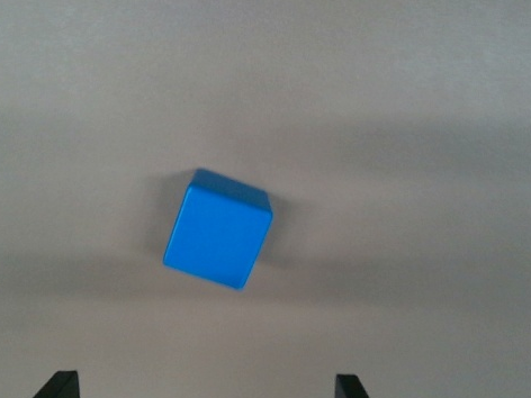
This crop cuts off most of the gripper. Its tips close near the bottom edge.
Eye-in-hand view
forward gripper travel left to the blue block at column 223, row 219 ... 8.3 centimeters
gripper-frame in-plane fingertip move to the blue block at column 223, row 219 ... right 0.2 centimeters / up 5.4 centimeters
